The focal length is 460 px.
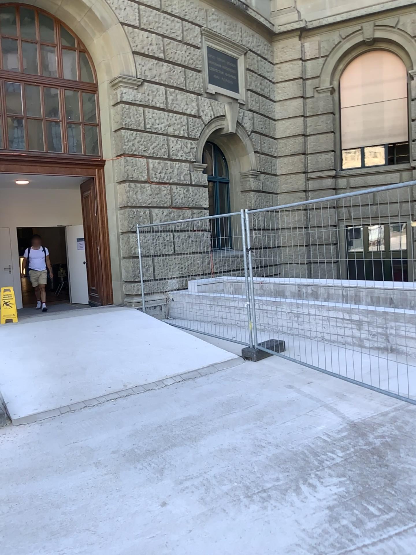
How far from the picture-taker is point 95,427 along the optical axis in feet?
13.9

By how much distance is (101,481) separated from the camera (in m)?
3.27

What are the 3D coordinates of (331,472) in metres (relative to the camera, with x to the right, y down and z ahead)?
(0.84, 1.36, 3.12)

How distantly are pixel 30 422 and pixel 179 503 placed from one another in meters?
2.15

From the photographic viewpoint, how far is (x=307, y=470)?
10.4ft

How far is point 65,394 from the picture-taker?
4.85m

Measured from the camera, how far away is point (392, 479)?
2986mm

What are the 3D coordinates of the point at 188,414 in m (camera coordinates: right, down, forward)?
(-0.18, 1.35, 4.37)

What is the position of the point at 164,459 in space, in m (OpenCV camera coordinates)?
(-0.32, 1.43, 3.51)

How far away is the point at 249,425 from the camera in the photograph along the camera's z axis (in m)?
4.03

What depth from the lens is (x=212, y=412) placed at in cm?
438

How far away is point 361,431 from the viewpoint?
147 inches

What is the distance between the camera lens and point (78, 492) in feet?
10.3

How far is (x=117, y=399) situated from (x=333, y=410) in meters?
2.23
